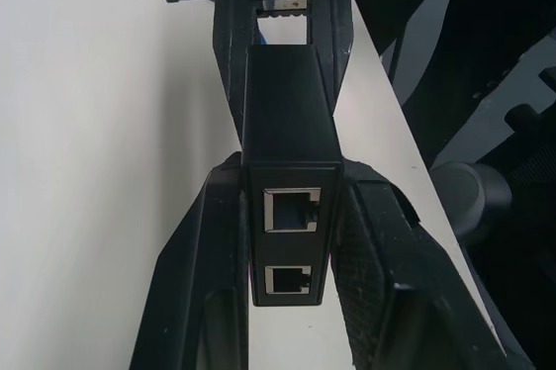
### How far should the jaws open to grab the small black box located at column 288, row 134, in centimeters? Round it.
~2 cm.

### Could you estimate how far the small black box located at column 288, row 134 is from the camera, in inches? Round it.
~3 in.

